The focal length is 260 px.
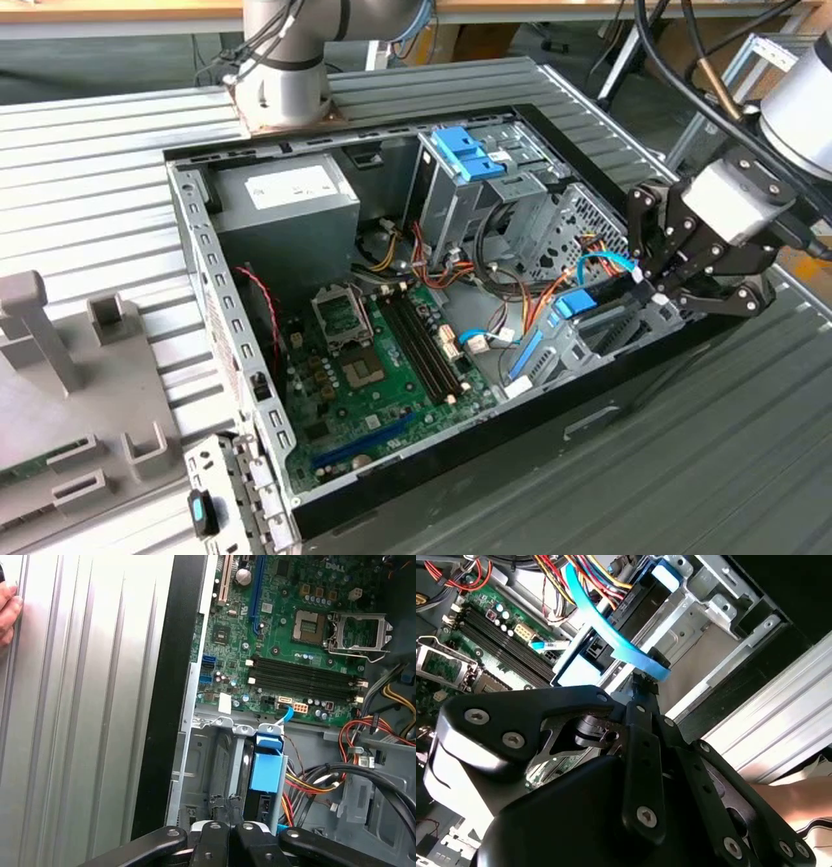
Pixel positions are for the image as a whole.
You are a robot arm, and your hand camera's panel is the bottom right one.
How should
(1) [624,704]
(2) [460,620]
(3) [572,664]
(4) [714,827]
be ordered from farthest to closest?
(2) [460,620]
(3) [572,664]
(1) [624,704]
(4) [714,827]

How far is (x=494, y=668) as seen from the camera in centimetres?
34.1

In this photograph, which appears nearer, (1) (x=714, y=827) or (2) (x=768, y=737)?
(1) (x=714, y=827)

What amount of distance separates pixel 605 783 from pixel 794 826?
1.412 feet

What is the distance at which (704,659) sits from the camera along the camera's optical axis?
0.235 metres

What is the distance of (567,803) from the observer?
66 millimetres

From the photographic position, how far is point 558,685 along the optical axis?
0.631 ft

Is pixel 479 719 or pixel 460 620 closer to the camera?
pixel 479 719

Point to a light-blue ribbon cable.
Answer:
(612, 633)

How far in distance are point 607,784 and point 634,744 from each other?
17 mm

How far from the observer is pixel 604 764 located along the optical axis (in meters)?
0.085

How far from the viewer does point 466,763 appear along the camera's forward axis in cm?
6.8

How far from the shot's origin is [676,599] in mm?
157

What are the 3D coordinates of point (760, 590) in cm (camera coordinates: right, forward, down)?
(7.1, 13.1, -6.1)

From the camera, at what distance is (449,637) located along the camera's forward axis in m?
0.325

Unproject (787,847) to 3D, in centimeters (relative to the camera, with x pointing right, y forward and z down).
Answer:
(5.3, 8.2, 4.4)

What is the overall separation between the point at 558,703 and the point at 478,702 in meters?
0.027

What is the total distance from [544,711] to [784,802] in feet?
1.388
